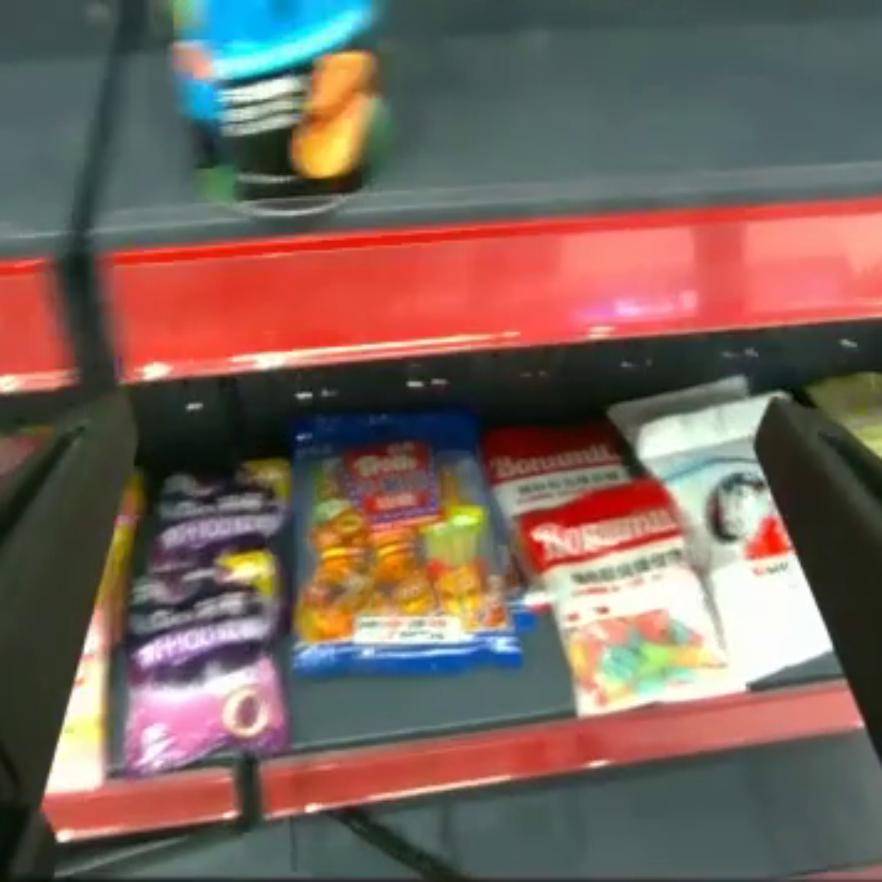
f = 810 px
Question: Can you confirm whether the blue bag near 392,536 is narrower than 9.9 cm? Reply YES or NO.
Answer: NO.

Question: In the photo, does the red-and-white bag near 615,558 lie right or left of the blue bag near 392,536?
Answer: Right.

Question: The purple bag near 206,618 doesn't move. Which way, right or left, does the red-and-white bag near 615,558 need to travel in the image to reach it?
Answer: Left.

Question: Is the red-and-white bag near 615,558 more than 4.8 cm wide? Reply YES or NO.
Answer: YES.

